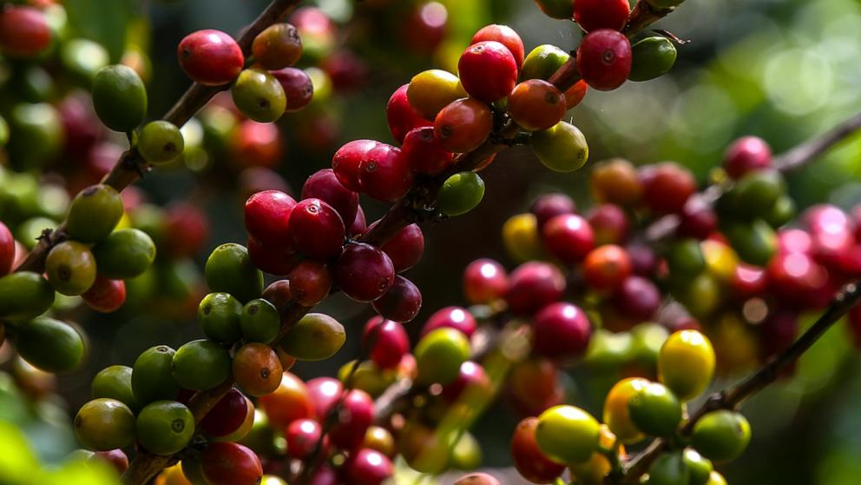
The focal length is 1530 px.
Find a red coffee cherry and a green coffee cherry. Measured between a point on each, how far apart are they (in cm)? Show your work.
Red coffee cherry: at (210, 57), depth ≈ 33.0 cm
Green coffee cherry: at (49, 344), depth ≈ 34.2 cm
Offset across the image ≈ 7.3 cm
Depth offset = 34.2 − 33.0 = 1.2 cm
Straight-line distance = √(offset across the image² + depth offset²) = √(7.3² + 1.2²) = 7.4 cm
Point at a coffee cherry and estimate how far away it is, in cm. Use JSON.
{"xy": [686, 363], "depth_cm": 34.9}
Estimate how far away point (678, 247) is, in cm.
44.9
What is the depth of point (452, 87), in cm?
31.3
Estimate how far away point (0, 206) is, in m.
0.419
